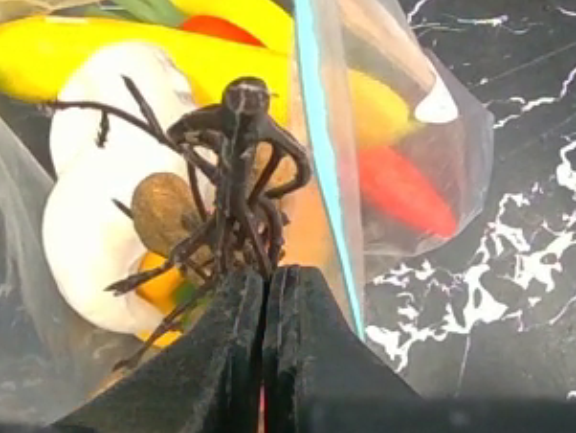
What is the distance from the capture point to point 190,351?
0.330 ft

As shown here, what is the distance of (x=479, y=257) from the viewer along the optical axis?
1.325ft

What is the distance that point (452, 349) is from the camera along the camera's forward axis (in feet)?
1.292

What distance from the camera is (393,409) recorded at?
0.040m

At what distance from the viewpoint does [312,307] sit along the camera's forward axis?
0.117m

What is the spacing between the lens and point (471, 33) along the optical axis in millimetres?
428

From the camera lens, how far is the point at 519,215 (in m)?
0.410

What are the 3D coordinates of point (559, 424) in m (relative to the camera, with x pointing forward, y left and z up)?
(0.035, -0.011, -0.009)

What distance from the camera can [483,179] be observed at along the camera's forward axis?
1.316ft

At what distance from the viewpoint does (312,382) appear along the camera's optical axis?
8.7 centimetres
